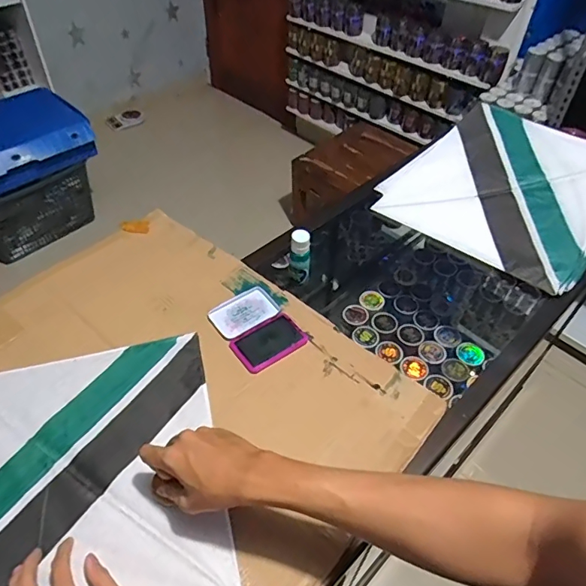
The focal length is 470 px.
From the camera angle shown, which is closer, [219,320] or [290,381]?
[290,381]

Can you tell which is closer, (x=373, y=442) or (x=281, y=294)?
(x=373, y=442)

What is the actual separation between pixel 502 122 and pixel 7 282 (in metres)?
1.981

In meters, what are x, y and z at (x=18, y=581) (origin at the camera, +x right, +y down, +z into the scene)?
(-0.270, 0.284, 0.460)

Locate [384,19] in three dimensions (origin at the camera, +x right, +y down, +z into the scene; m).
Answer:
(0.369, -1.107, 1.898)

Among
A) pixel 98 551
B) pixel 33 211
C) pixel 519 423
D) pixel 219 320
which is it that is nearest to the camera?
pixel 98 551

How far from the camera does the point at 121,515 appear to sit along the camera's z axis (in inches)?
20.81

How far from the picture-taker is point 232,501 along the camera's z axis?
440 mm

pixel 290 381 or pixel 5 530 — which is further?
pixel 290 381

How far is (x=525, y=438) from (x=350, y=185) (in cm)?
148.8

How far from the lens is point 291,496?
0.423 metres

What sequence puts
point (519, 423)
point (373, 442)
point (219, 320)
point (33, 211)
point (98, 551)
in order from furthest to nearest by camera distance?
point (519, 423), point (33, 211), point (219, 320), point (373, 442), point (98, 551)

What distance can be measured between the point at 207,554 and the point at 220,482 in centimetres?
11.6

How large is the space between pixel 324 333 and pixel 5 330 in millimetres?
479

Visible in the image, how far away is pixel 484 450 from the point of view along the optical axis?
8.374 ft

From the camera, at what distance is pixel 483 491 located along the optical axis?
0.377 meters

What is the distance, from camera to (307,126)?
108.42 inches

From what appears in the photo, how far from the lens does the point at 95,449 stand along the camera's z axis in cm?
57.5

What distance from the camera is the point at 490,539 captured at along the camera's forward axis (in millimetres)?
360

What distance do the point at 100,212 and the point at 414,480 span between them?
7.346 ft

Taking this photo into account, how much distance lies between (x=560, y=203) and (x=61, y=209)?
1981mm

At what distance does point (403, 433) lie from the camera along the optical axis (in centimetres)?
60.8

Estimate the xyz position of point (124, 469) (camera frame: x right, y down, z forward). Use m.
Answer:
(-0.201, 0.211, 0.559)
